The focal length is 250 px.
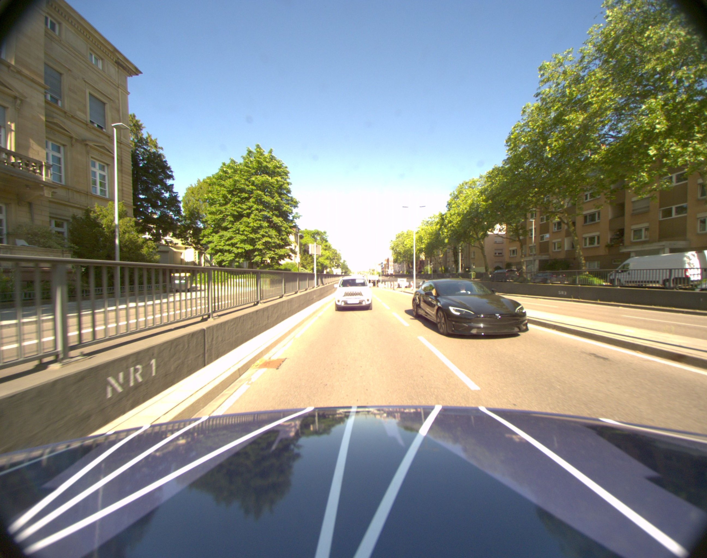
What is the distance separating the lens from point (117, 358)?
302 cm

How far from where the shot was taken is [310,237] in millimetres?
67433

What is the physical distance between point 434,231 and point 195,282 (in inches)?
2181

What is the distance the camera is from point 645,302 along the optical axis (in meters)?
12.1

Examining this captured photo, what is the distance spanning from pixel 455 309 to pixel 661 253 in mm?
27060

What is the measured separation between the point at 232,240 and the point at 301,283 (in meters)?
19.2

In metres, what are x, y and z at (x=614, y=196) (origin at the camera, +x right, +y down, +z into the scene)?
(27.75, -9.13, 26.55)

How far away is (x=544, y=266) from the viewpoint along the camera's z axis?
34.8 metres

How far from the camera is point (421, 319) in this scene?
27.5 feet

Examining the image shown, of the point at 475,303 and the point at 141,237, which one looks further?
the point at 141,237

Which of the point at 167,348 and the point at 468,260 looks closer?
the point at 167,348

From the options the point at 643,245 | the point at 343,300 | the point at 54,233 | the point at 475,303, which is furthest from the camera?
the point at 643,245

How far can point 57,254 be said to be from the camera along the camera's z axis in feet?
36.4

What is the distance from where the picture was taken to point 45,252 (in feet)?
34.9

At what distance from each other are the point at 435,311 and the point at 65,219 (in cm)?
2042

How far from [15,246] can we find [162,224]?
14.9 meters

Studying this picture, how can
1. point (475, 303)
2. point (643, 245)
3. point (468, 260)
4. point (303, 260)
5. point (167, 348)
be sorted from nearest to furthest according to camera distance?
point (167, 348) < point (475, 303) < point (643, 245) < point (468, 260) < point (303, 260)

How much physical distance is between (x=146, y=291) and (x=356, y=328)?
19.6 ft

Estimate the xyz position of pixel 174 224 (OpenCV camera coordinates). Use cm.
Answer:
(-1782, -561, 2453)

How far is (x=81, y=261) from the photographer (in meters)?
13.2

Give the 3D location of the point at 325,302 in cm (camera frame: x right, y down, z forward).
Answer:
(-190, 136, 1608)

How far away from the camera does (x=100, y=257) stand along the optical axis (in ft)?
42.4

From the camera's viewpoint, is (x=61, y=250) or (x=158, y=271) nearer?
(x=61, y=250)
